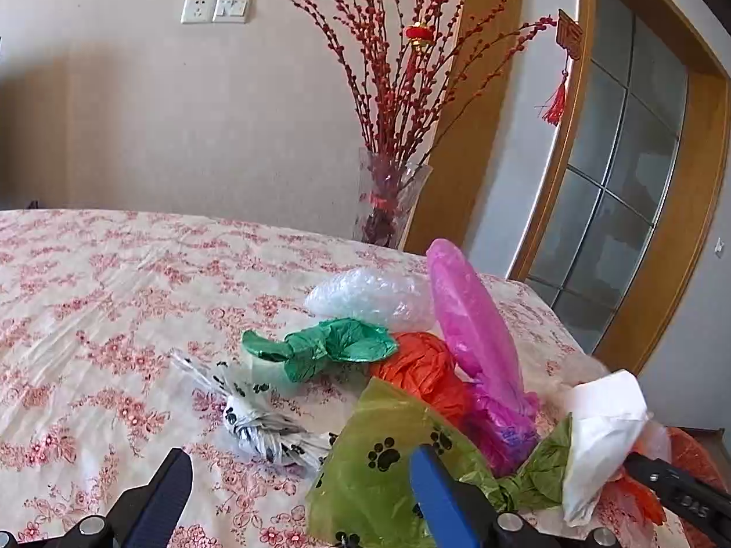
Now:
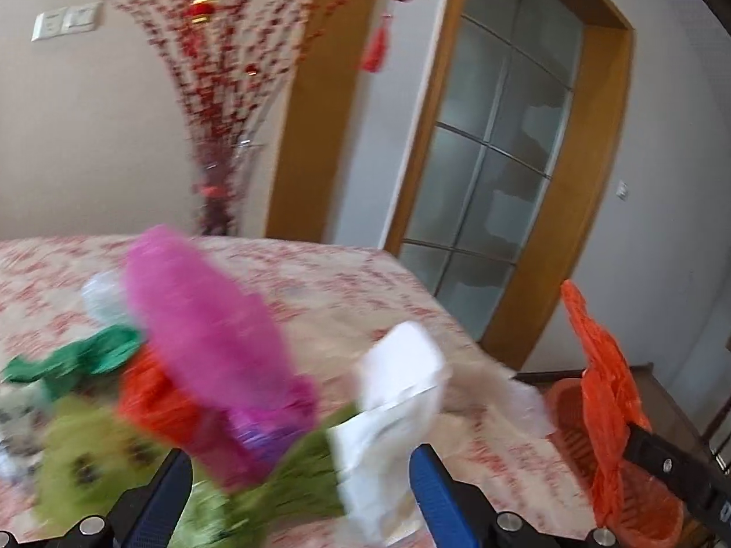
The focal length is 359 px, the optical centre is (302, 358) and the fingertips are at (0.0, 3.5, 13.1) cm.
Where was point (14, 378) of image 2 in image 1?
[268, 354]
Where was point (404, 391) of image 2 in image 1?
[622, 415]
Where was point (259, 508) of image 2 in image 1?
[514, 495]
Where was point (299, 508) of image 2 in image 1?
[527, 498]
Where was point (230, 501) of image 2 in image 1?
[499, 488]
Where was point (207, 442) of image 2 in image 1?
[473, 436]
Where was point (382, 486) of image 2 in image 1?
[588, 483]
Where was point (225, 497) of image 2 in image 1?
[495, 484]
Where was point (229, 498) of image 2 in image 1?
[497, 486]
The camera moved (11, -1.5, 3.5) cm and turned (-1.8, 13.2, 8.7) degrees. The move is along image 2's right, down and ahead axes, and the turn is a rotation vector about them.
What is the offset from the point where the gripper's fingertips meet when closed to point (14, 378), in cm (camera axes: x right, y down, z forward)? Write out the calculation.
Same point in image 1: (268, 354)
Lens distortion: too large to triangulate
Estimated depth ≈ 17.1 cm
Right of the camera ≈ -18.1 cm
Down from the camera ≈ 1.2 cm
Offset = (right, down, depth) - fingertips = (-18.1, 1.2, 17.1) - (0.0, 3.5, 13.1) = (-18.1, -2.3, 4.0) cm
If I closed now, would that point be between the fingertips? no
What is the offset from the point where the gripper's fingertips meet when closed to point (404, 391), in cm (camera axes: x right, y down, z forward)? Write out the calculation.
Same point in image 1: (622, 415)
Lens distortion: too large to triangulate
Estimated depth ≈ 18.7 cm
Right of the camera ≈ 5.5 cm
Down from the camera ≈ 1.8 cm
Offset = (right, down, depth) - fingertips = (5.5, 1.8, 18.7) - (0.0, 3.5, 13.1) = (5.5, -1.7, 5.6) cm
If I closed now, would that point be between the fingertips? no
